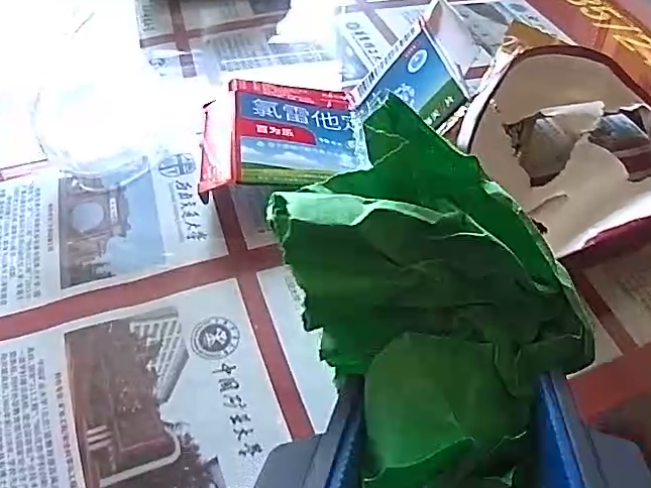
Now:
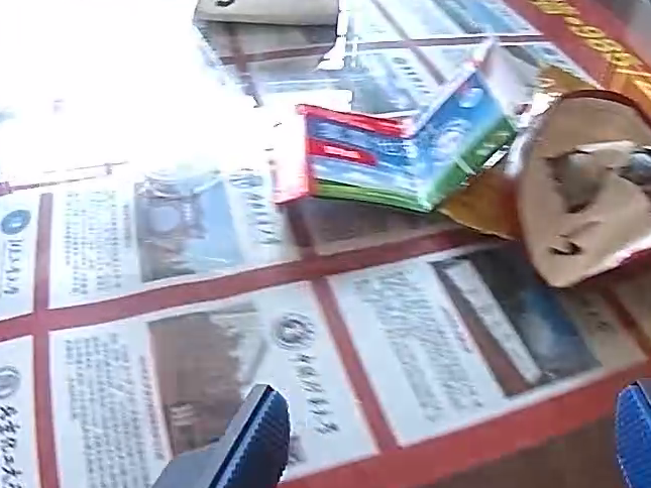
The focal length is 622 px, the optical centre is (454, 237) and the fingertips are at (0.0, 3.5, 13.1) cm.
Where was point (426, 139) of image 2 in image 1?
[370, 110]
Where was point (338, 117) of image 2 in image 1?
[274, 91]
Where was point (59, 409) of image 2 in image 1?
out of view
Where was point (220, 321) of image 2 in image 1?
[138, 329]
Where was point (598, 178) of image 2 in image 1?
[567, 146]
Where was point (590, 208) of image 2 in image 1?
[557, 180]
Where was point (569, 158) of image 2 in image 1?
[532, 124]
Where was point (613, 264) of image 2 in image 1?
[583, 244]
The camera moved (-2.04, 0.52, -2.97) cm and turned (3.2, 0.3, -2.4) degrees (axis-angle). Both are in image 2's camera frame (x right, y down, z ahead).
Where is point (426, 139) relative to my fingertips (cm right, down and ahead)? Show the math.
In image 1: (370, 110)
Lens distortion: small
Corrected for the turn = (370, 110) rotated by (-3.2, -0.3, 2.4) degrees = (372, 142)
Disparity in x = 372 - 426 = -54 px
Pixels from centre = 372 - 454 = -82 px
Depth = (focal length · move right - pixels from centre · move ahead) / disparity = (622 · (-2.04) - (-82) · (-2.97)) / (-54) = (-1268.88 - 243.54) / (-54) = -1512.42 / (-54) = 28.0 cm
Right of the camera = (x - centre x) · depth / focal length = (426 - 454) · 28.0 / 622 = -1.3 cm
Down from the camera = (y - centre y) · depth / focal length = (139 - 237) · 28.0 / 622 = -4.4 cm
Offset = (right, down, depth) - fingertips = (-1.3, -4.4, 28.0) - (0.0, 3.5, 13.1) = (-1.3, -7.9, 14.9) cm
Would closing now pinch that exact spot? no
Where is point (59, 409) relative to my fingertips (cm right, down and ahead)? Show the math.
In image 1: out of view, so can't triangulate
Estimated depth ≈ 16.3 cm
Right of the camera ≈ -12.6 cm
Down from the camera ≈ 5.5 cm
Offset = (right, down, depth) - fingertips = (-12.6, 5.5, 16.3) - (0.0, 3.5, 13.1) = (-12.6, 2.0, 3.2) cm
Would closing now pinch that exact spot? no
